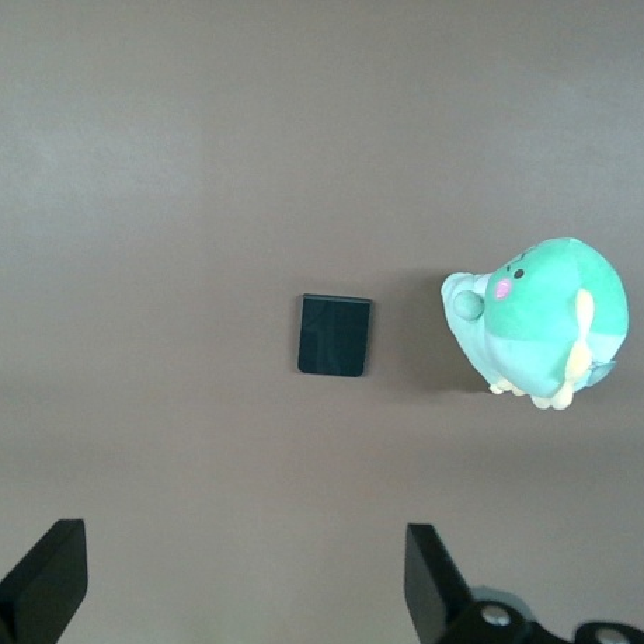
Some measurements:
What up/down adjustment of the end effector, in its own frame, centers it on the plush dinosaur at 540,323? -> 0.043 m up.
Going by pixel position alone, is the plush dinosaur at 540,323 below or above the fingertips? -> Above.
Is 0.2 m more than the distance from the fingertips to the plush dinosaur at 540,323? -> Nope.
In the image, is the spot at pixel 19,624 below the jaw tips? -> Yep.
